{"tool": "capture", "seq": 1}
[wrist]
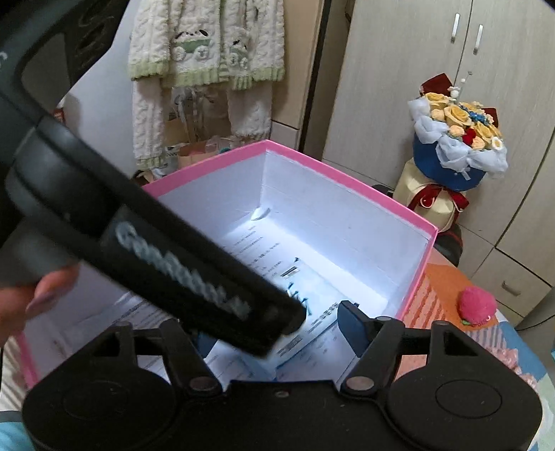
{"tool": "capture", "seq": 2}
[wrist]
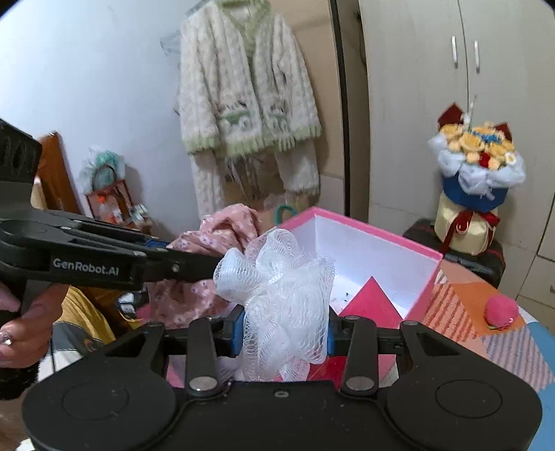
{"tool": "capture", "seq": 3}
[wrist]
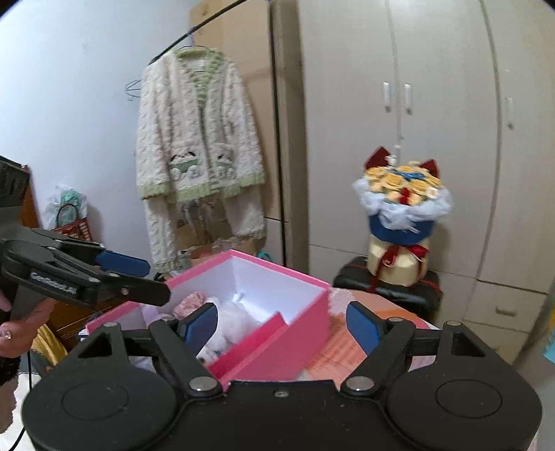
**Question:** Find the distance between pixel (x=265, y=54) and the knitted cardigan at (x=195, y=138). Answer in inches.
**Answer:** 20.7 inches.

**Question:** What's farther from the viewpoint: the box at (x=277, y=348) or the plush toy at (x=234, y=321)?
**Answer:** The plush toy.

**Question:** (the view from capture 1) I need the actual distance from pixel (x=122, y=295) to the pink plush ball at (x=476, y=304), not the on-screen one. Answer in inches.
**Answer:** 16.0 inches.

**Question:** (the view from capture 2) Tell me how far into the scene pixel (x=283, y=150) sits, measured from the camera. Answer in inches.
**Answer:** 40.9 inches.

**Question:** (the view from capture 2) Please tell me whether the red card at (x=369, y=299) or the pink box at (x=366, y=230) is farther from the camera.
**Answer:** The pink box.

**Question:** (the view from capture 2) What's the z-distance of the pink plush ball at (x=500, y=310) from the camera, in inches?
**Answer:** 10.4 inches.

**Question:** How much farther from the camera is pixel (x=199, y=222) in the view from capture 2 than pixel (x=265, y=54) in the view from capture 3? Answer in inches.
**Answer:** 22.9 inches.

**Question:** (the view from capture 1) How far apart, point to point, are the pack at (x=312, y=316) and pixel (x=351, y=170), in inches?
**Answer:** 29.8 inches.

